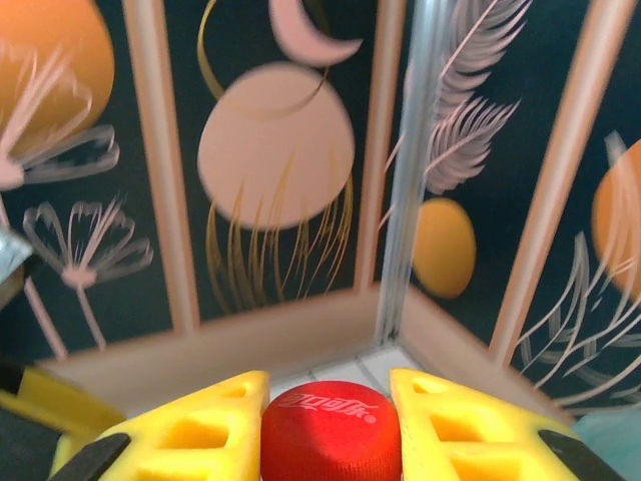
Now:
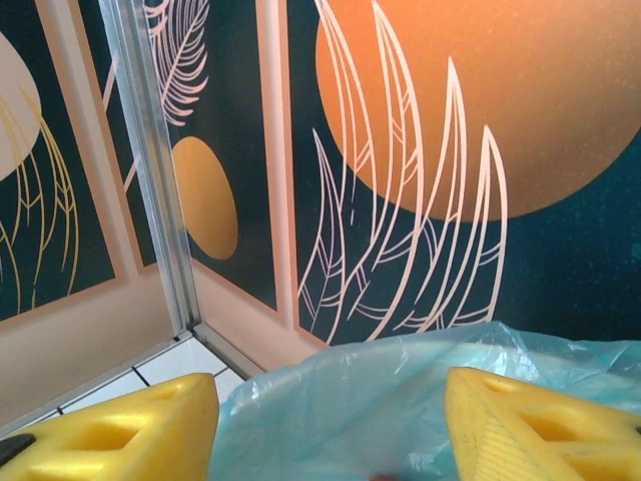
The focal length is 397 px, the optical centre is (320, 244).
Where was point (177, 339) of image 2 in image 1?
[382, 342]
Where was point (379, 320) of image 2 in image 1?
[599, 384]
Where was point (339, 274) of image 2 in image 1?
[567, 339]
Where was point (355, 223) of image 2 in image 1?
[597, 309]
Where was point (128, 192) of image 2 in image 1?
[380, 230]
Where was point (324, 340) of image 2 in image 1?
[532, 382]
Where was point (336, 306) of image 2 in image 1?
[555, 361]
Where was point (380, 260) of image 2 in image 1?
[613, 342]
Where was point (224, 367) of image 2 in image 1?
hidden
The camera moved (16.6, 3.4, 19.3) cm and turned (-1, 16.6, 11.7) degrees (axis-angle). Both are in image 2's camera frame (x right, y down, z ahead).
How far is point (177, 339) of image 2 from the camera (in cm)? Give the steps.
Same point in image 1: (382, 342)
Lens distortion: small
With the camera's turn undone = (382, 342) rotated by (1, -16.6, -11.7) degrees = (285, 331)
Shift in x = 285 − 177 = 108 px
Pixels from centre = 285 − 320 = -35 px
Depth = (focal length × move right − pixels from centre × move ahead) ÷ shift = (397 × 16.6 − (-35) × 19.3) ÷ 108 = (6590.2 − (-675.5)) ÷ 108 = 7265.7 ÷ 108 = 67.3 cm
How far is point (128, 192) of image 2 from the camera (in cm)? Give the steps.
Same point in image 1: (380, 230)
Lens distortion: small
With the camera's turn undone = (380, 230) rotated by (1, -16.6, -11.7) degrees = (260, 223)
Shift in x = 260 − 128 = 132 px
Pixels from centre = 260 − 320 = -60 px
Depth = (focal length × move right − pixels from centre × move ahead) ÷ shift = (397 × 16.6 − (-60) × 19.3) ÷ 132 = (6590.2 − (-1158)) ÷ 132 = 7748.2 ÷ 132 = 58.7 cm
